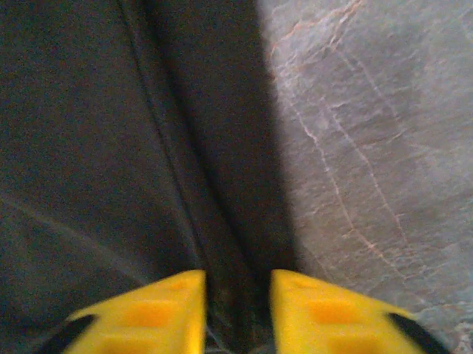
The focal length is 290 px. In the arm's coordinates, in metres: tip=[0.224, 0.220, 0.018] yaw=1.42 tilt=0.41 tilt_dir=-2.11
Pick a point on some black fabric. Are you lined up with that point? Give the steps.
Black fabric: at (140, 177)
Spot straight below the gripper: (240, 283)
Offset right in the image ≈ -0.033 m
Offset up in the image ≈ 0.033 m
Image right, in the arm's axes = (cos(yaw), sin(yaw)) = (cos(1.42), sin(1.42)) = (0.150, 0.989)
Image up, in the arm's axes = (-sin(yaw), cos(yaw)) = (-0.989, 0.150)
Move = offset right × image right + offset up × image up = -0.033 × (0.150, 0.989) + 0.033 × (-0.989, 0.150) = (-0.038, -0.028) m
Goal = tip + move = (0.224, 0.220) + (-0.038, -0.028) = (0.186, 0.192) m
Distance to move = √((-0.038)² + (-0.028)²) = 0.047 m
Lined up (within 0.02 m)? 0.047 ≥ 0.02, so no
